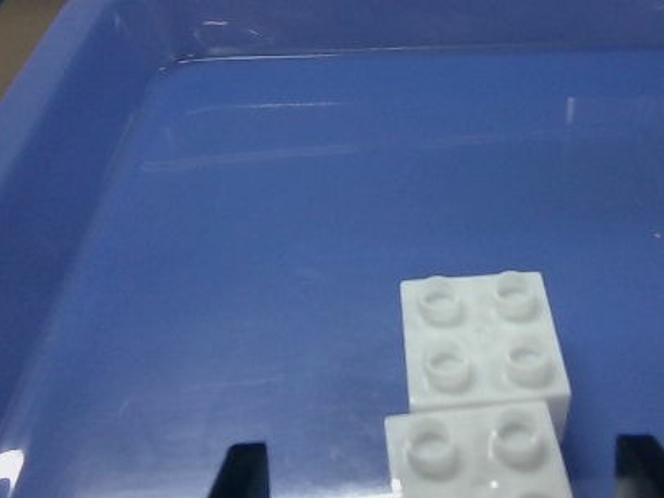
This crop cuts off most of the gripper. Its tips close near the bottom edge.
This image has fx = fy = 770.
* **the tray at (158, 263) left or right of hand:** left
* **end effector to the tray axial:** 2.1 inches
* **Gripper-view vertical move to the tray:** up
